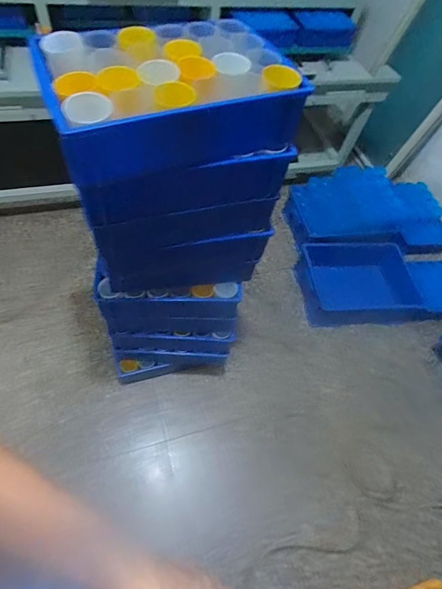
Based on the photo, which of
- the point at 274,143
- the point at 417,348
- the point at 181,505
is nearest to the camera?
the point at 274,143

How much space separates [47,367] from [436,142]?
1999 millimetres

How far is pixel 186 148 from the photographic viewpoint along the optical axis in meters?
0.545

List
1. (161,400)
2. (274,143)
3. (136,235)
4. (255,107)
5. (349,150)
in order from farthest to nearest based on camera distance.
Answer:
(349,150) > (161,400) > (136,235) > (274,143) > (255,107)

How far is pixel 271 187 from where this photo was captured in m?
0.695

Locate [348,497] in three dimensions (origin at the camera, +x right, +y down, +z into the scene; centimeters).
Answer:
(40.9, 65.3, 122.5)

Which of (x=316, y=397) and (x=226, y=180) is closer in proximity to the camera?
(x=226, y=180)

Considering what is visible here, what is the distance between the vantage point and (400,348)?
1.533 m

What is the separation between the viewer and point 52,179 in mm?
1506

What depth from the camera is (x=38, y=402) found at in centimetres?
123.8

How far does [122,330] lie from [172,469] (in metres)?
0.510

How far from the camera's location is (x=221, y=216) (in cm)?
72.0

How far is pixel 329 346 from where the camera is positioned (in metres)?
1.509

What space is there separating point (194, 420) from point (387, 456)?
681mm

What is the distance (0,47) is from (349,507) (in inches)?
83.17

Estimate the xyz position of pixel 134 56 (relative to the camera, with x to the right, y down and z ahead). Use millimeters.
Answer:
(-144, -398, 567)

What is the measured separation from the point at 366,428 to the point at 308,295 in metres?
0.559

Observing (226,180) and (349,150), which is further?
(349,150)

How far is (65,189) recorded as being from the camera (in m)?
1.500

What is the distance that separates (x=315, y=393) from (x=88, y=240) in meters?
1.155

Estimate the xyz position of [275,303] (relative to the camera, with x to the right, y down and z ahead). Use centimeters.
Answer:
(23.3, 3.6, 158.4)

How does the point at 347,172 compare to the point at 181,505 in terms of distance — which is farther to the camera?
the point at 347,172

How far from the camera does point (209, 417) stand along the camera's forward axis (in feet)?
4.265
